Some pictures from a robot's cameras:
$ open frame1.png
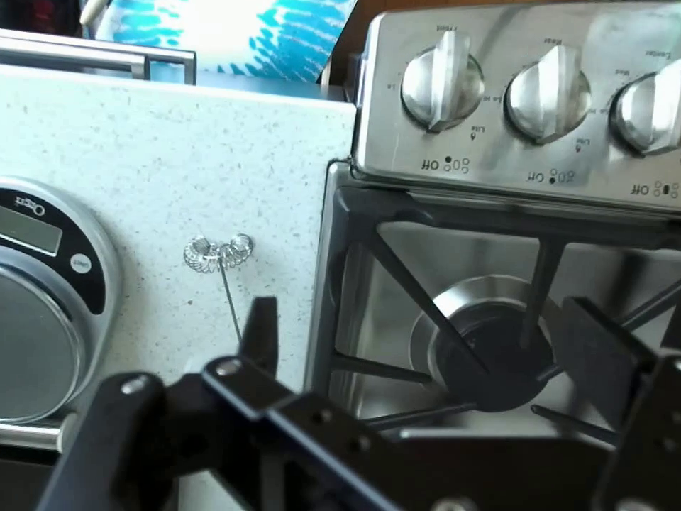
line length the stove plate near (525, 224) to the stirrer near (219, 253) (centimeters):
21.4
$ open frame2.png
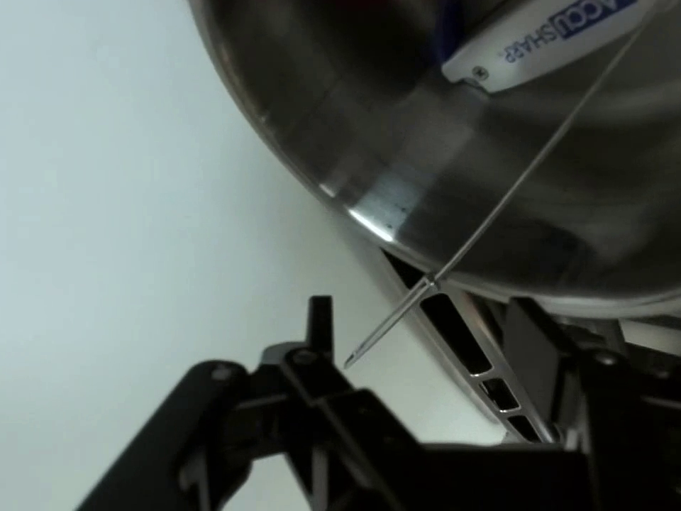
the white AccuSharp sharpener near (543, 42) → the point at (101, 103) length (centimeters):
25.7
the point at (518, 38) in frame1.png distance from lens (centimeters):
34.3
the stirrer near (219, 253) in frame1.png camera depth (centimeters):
38.0
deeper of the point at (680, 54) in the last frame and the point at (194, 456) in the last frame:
point at (680, 54) in the last frame
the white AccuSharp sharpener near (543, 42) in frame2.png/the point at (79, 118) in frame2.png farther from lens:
point at (79, 118) in frame2.png
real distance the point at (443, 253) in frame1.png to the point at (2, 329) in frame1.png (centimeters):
33.1
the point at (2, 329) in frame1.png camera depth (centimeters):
37.5
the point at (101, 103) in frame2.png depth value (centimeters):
32.0
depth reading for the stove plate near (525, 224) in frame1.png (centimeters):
34.8
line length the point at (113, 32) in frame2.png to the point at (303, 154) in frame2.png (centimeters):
18.1
